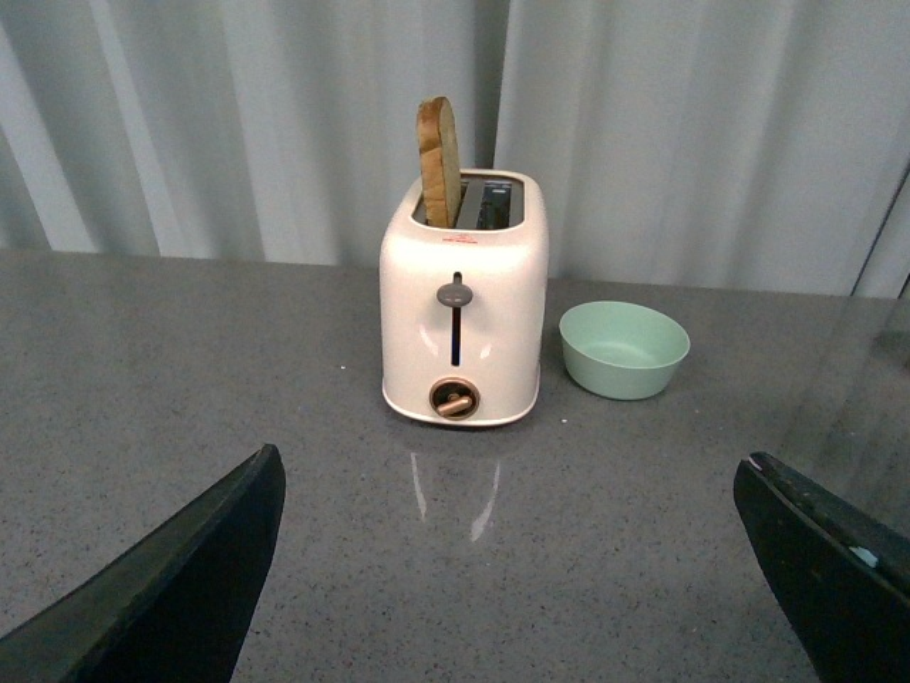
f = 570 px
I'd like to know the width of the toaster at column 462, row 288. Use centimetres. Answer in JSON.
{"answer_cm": 12.1}
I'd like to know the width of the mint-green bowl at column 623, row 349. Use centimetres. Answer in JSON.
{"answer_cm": 11.4}
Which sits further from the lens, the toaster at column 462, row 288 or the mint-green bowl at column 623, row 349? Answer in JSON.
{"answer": "mint-green bowl"}
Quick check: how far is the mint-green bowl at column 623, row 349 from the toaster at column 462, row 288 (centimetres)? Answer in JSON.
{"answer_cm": 26.2}
